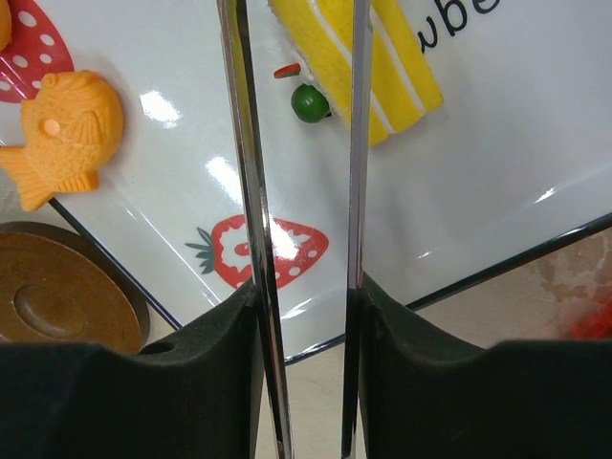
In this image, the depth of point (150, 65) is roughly 15.0 cm.
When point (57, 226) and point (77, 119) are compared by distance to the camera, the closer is point (77, 119).
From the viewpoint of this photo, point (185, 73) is 15.1 cm away.
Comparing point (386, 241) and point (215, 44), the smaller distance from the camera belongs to point (215, 44).
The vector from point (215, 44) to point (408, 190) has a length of 10.0 cm.
